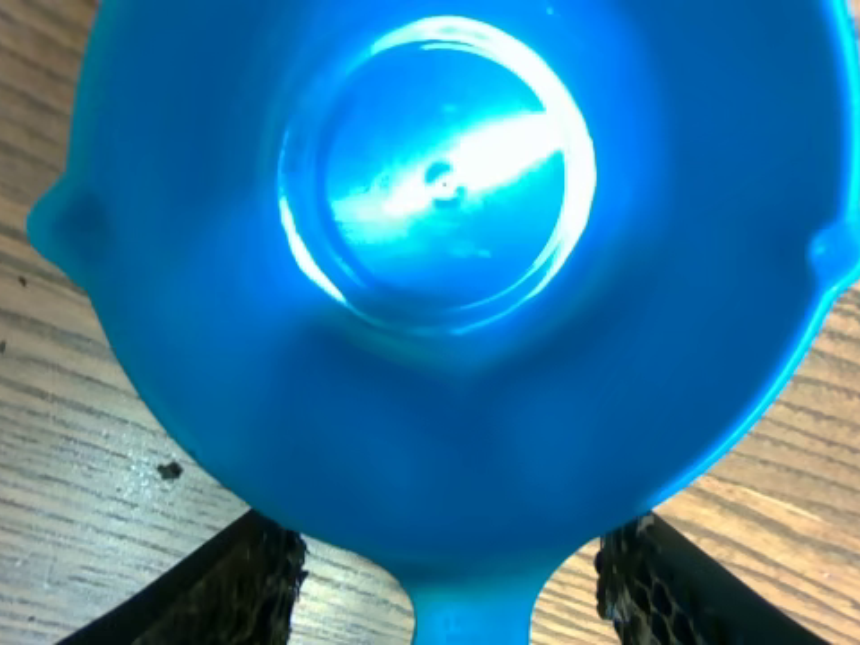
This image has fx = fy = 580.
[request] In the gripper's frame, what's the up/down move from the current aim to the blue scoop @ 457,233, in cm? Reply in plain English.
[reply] In the end effector's frame, the blue scoop @ 457,233's up/down displacement from the approach line is 4.0 centimetres up.
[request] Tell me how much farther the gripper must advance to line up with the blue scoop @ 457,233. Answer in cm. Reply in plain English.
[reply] Projected onto the approach axis, the distance from the fingertips to the blue scoop @ 457,233 comes to 3.1 centimetres.
